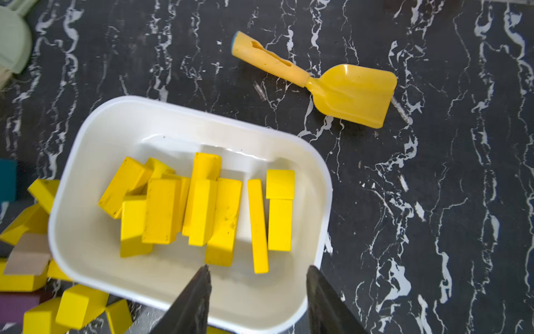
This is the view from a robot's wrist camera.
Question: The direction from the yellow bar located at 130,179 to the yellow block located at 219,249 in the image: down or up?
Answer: Down.

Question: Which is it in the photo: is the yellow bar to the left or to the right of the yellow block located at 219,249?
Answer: Left.

